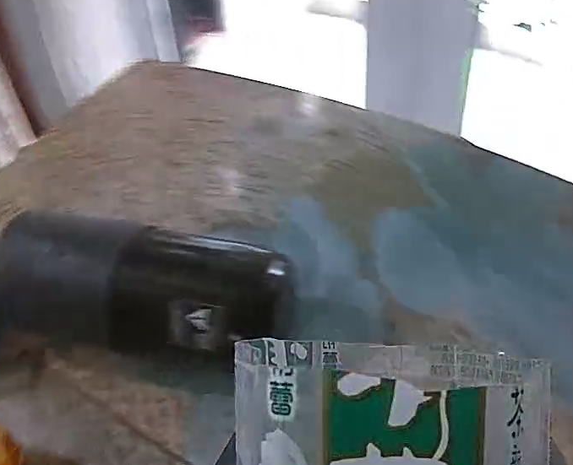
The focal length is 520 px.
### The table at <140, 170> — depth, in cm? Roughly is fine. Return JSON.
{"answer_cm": 43}

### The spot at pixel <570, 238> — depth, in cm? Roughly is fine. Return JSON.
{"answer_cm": 33}

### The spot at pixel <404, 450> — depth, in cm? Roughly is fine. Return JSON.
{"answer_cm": 7}

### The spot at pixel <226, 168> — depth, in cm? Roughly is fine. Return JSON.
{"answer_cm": 42}

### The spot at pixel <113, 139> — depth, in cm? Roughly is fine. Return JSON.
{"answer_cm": 47}

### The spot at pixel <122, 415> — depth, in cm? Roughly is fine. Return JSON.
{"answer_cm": 28}

